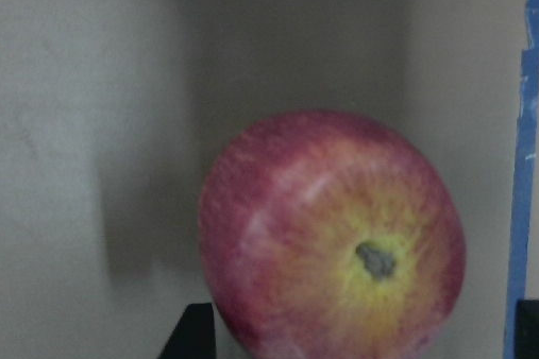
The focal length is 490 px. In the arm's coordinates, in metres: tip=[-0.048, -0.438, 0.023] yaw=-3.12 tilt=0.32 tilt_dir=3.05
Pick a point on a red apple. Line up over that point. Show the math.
Red apple: pixel (331, 245)
Where the gripper would land: (361, 312)
Error right in the image ≈ -0.021 m
Error up in the image ≈ 0.037 m
Image right, in the arm's axes = (cos(yaw), sin(yaw)) = (cos(-3.12), sin(-3.12)) = (-1.000, -0.022)
Image up, in the arm's axes = (-sin(yaw), cos(yaw)) = (0.022, -1.000)
Move = error right × image right + error up × image up = -0.021 × (-1.000, -0.022) + 0.037 × (0.022, -1.000) = (0.022, -0.037) m
New position = tip + move = (-0.048, -0.438) + (0.022, -0.037) = (-0.026, -0.475) m
Distance to move = √(0.022² + (-0.037)²) = 0.043 m
Lined up before moving (within 0.02 m)? 0.043 ≥ 0.02, so no
